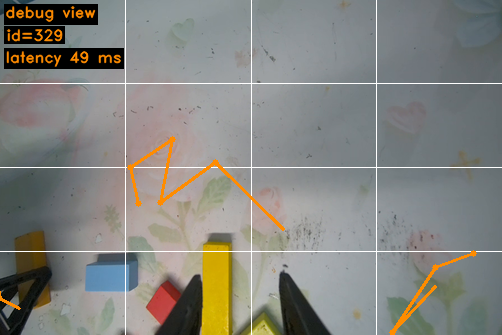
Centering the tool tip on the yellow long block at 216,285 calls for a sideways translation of 2.0 cm to the left.
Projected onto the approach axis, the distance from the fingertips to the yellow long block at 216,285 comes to 6.6 cm.
